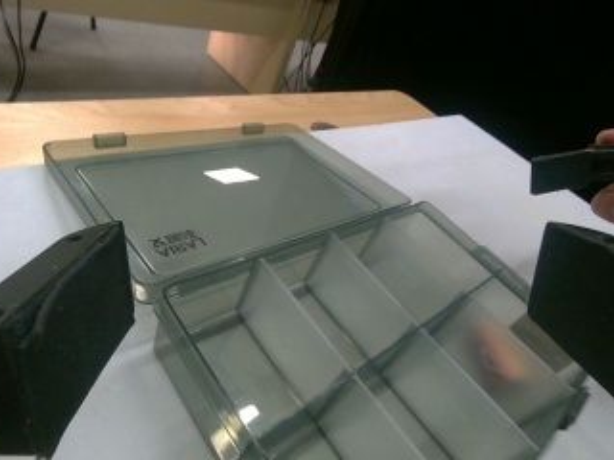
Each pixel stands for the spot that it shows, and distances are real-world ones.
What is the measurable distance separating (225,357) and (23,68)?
1.75 m

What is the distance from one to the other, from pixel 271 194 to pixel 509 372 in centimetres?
17.9

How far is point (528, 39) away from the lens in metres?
1.05

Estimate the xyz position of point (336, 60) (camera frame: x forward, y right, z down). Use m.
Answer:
(1.488, 0.104, -0.605)

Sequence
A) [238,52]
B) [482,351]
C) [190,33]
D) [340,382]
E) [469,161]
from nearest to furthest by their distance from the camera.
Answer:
[340,382]
[482,351]
[469,161]
[238,52]
[190,33]

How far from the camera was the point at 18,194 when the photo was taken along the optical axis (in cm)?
21.5

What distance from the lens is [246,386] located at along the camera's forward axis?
0.19m

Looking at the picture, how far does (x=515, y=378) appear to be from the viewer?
0.705ft

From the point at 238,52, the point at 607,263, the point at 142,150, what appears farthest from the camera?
the point at 238,52

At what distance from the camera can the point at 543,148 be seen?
105.9cm

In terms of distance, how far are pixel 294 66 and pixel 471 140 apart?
5.220ft

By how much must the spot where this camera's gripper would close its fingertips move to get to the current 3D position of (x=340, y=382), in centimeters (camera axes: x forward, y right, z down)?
(4.8, 0.9, 5.6)

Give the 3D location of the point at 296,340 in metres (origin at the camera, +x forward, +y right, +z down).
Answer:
(0.180, -0.005, 0.048)

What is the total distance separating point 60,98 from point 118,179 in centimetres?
151.3

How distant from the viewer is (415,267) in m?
0.24

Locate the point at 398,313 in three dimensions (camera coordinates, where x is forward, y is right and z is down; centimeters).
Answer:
(19.9, 4.3, 3.9)

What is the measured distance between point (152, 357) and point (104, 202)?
98mm

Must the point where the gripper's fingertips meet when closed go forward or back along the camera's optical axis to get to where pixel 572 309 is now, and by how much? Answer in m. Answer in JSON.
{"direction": "back", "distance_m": 0.022}

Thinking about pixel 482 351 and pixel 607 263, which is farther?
pixel 482 351

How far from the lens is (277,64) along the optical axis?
1790 mm

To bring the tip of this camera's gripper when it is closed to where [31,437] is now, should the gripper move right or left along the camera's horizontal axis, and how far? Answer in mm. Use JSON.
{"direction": "left", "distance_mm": 43}

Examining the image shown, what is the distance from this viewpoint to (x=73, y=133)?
0.30m

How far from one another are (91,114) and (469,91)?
109.4cm

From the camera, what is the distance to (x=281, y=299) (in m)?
0.18

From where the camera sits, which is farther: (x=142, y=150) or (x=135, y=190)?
(x=142, y=150)

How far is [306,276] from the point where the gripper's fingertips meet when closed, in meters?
0.13
